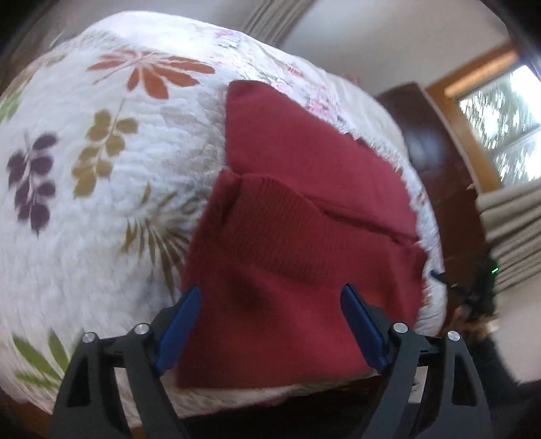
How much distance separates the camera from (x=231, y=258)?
0.515 feet

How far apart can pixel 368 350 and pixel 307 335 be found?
0.324ft

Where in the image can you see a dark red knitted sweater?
(290, 236)

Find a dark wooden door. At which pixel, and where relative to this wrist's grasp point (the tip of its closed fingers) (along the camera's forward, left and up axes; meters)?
(429, 141), offset (0.794, -0.990, 0.588)

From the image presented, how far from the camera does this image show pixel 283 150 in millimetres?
209

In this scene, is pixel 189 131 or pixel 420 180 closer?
pixel 189 131

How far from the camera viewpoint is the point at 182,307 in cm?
8.8

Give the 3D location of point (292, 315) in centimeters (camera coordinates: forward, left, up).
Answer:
(16.2, -1.8, -7.1)

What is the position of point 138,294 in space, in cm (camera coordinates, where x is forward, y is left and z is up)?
(12.8, 10.0, -4.8)

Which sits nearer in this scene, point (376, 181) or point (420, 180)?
point (376, 181)

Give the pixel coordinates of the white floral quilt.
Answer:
[84,209]

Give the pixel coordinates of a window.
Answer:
[500,128]

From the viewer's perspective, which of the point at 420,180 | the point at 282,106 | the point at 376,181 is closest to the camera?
the point at 282,106

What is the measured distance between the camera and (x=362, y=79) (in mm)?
1430

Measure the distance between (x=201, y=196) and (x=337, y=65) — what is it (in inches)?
76.96

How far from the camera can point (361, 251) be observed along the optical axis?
219 mm

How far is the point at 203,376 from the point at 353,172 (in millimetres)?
282

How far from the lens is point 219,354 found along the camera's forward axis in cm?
13.8

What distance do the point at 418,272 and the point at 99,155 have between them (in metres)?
0.488

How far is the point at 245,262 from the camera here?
0.160m

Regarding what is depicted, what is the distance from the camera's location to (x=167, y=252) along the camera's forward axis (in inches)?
5.71
